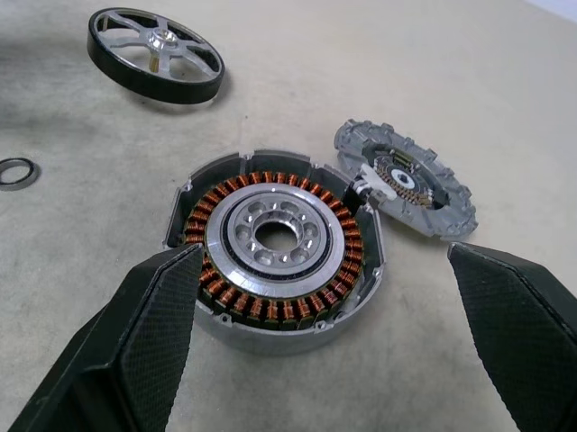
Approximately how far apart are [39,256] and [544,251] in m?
0.257

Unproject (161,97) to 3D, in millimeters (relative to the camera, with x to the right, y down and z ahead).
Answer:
(-73, -71, 213)

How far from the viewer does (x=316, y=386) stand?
135mm

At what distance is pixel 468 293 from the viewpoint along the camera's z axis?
0.090 meters

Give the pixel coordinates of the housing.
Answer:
[276,248]

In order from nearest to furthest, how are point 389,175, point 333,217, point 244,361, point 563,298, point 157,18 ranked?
1. point 563,298
2. point 244,361
3. point 333,217
4. point 389,175
5. point 157,18

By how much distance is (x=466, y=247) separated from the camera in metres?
0.093

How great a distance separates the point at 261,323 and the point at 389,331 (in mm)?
60

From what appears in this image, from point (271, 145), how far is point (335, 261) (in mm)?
97

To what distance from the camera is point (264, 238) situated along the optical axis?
0.539 feet

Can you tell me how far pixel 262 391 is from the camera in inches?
5.11

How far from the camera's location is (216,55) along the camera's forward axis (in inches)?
9.68

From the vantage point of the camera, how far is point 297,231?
0.161 meters

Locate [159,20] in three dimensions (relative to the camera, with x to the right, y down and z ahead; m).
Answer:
(-0.086, -0.136, 0.245)

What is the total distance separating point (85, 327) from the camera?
0.207 ft

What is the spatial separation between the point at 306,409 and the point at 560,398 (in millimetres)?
87

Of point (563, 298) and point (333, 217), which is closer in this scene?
point (563, 298)
